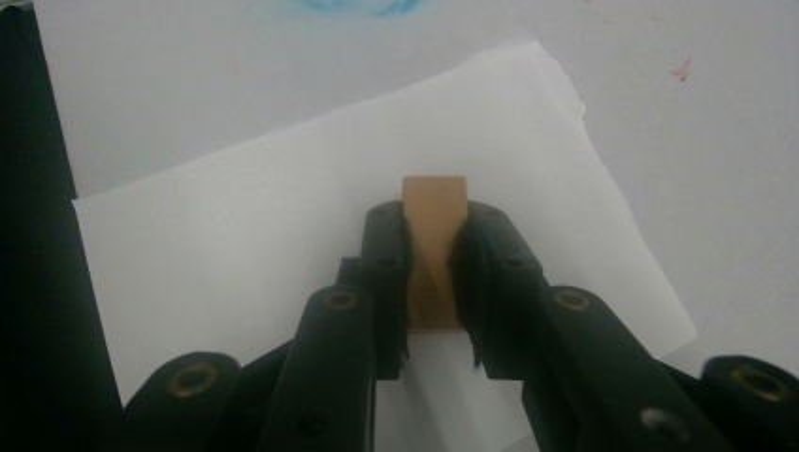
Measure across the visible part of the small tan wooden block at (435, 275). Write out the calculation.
Real size ≈ 3.5 cm
Edge pixels: (435, 177), (435, 330)
Size in the image = 330 - 177 = 153 px
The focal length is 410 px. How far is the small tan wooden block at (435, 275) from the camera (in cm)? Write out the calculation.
Distance from the camera = focal length * real size / size in the image = 410 * 3.5 / 153 = 9.4 cm
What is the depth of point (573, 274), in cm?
11.7
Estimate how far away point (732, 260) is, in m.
0.122
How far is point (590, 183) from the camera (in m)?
0.127
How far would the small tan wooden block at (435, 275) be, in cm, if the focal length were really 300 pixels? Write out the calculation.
Distance from the camera = focal length * real size / size in the image = 300 * 3.5 / 153 = 6.9 cm
